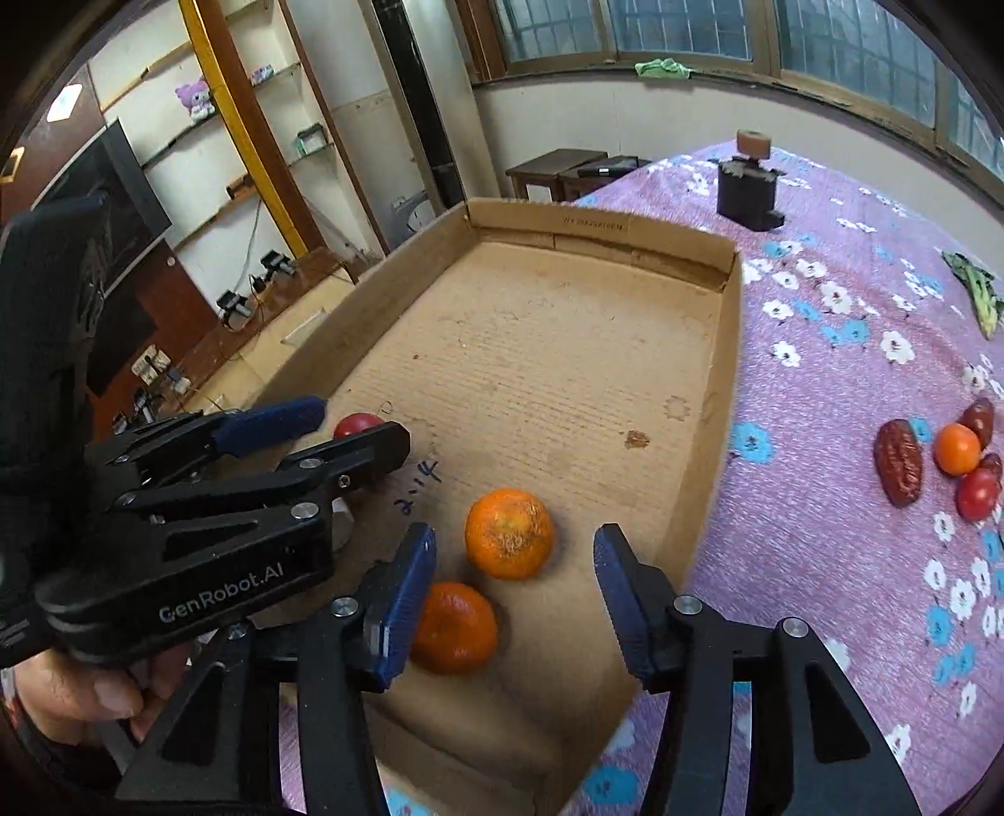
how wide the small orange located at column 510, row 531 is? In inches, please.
It's about 1.2in across.

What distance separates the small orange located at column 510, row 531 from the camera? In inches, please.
Roughly 4.9in from the viewpoint.

